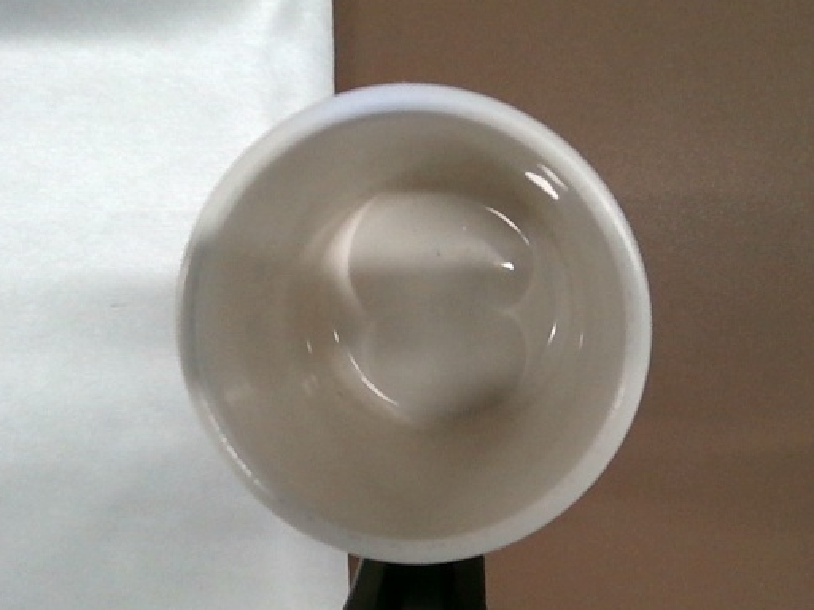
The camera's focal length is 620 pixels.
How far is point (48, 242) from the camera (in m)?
0.25
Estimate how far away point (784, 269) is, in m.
0.24
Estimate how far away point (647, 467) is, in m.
0.26
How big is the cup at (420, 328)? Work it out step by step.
Physical span: about 9.7 cm
Edges: (276, 126), (555, 517)
Apparent span = sqrt((555 - 276)^2 + (517 - 126)^2) = 480 px
